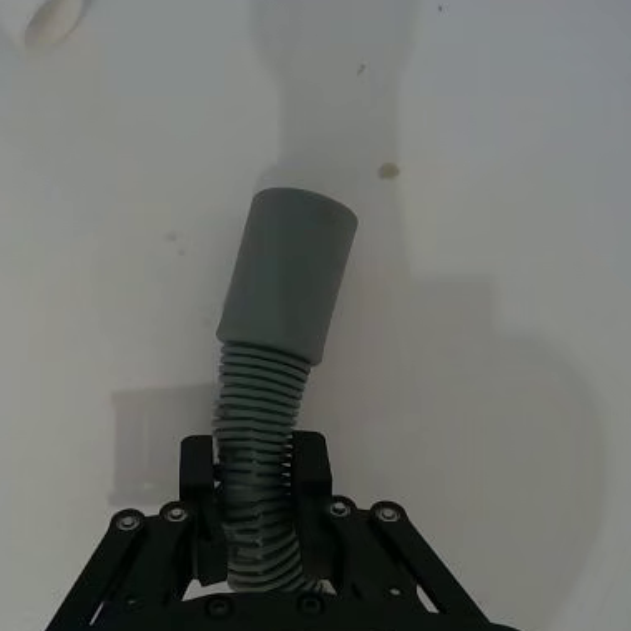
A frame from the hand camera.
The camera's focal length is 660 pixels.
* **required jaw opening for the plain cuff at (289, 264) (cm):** 3
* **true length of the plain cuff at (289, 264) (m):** 0.04
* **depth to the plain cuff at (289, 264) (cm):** 16
